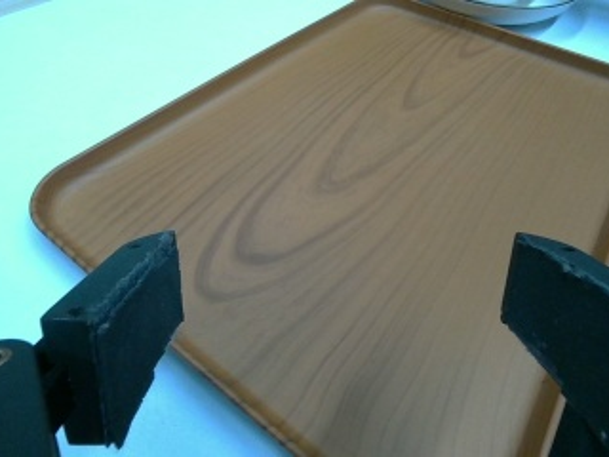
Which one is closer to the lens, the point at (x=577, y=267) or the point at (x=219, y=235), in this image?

That would be the point at (x=577, y=267).

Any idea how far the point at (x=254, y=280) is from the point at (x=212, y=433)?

Roughly 7.1 cm.

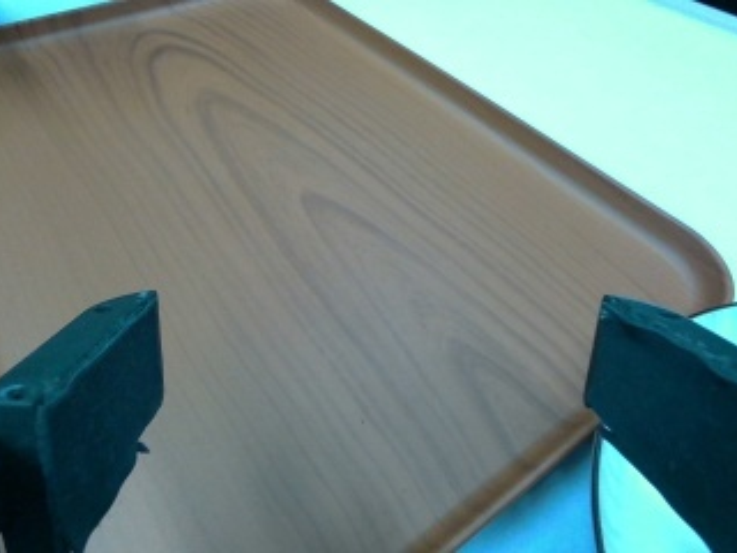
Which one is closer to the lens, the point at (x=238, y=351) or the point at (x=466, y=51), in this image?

That would be the point at (x=238, y=351).

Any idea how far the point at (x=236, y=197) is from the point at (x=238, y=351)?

Roughly 8.4 cm.

